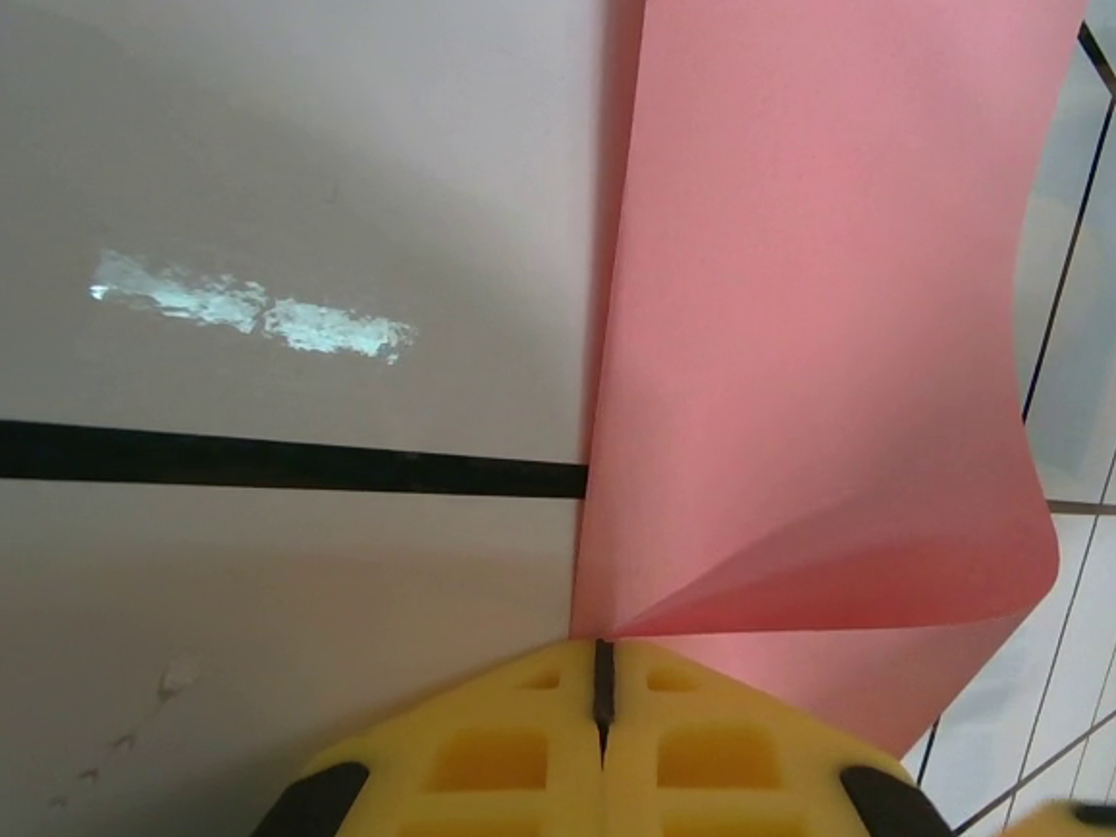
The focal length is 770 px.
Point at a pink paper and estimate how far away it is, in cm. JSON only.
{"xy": [812, 463], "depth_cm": 11.5}
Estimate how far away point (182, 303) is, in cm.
5.5
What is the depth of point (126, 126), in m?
0.050
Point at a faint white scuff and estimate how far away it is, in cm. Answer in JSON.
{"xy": [178, 292], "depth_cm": 5.5}
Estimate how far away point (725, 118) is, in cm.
8.7
